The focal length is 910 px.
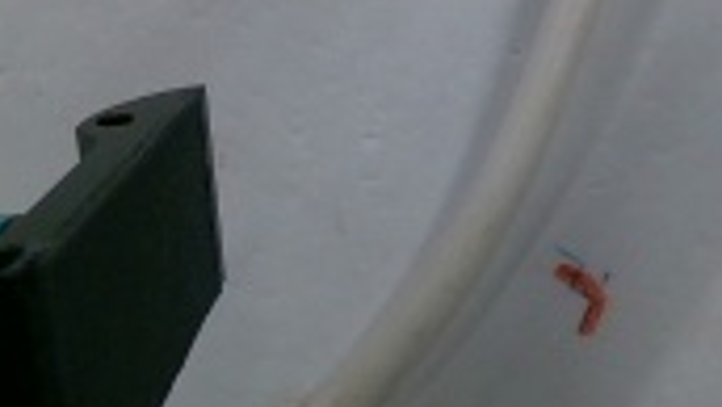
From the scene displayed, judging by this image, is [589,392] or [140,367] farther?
[589,392]

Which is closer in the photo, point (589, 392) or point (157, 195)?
point (157, 195)

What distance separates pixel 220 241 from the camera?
0.411ft

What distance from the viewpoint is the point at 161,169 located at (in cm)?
9.4

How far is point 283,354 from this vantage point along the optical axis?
0.458 ft

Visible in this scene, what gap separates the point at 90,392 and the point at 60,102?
0.070 metres

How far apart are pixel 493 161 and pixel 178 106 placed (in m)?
0.051

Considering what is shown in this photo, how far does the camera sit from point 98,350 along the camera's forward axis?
0.081 meters

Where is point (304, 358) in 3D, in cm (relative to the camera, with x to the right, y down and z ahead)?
(-0.8, 2.3, 13.9)

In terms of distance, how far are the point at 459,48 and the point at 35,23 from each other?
2.45 inches

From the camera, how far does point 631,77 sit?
135 millimetres

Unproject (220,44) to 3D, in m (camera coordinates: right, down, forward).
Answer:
(-0.020, -0.024, 0.137)

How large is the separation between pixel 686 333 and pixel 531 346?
0.024 m

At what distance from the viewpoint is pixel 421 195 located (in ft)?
0.450

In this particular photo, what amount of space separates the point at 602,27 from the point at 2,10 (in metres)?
0.089

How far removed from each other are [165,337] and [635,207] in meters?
0.075

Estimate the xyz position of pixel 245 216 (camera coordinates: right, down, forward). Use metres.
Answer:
(-0.017, 0.002, 0.139)

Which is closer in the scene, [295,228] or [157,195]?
[157,195]

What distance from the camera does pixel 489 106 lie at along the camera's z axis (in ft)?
0.446

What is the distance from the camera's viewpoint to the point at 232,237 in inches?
5.46

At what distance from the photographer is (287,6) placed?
0.136 meters
